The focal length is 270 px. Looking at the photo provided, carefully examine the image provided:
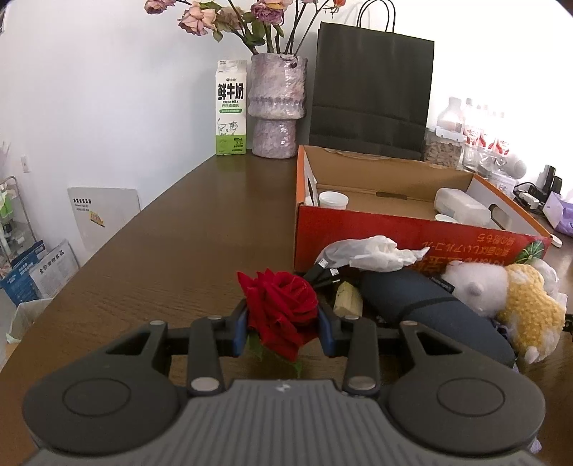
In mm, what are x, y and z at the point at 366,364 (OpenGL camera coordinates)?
(23, -35, -67)

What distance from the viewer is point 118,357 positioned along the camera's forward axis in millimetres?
62

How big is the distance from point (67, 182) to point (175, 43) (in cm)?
76.2

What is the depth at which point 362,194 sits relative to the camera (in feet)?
1.428

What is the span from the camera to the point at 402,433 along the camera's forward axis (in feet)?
0.133

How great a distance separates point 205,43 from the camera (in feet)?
1.839

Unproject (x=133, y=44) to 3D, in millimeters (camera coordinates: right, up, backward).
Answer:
(-469, 605, -561)

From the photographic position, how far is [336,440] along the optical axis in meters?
0.041

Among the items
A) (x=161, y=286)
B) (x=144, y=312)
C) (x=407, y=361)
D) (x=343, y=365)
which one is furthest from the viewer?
(x=161, y=286)

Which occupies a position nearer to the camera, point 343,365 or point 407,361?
point 407,361

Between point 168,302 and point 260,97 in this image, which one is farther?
point 260,97

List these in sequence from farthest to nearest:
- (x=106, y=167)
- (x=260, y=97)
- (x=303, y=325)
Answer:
(x=106, y=167), (x=260, y=97), (x=303, y=325)

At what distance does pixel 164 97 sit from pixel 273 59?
0.383 meters

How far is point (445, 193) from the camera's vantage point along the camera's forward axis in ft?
1.241

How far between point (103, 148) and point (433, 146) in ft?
3.382

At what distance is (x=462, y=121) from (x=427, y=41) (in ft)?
0.806

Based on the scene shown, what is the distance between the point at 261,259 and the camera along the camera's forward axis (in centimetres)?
27.6

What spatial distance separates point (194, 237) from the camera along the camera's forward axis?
30.7 cm

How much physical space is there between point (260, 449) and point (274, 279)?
0.320 feet

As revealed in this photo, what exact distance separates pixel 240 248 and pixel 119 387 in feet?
0.800

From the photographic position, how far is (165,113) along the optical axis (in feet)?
2.230

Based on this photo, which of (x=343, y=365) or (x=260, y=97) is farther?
(x=260, y=97)

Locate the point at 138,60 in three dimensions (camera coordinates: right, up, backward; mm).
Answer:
(-448, 550, -591)
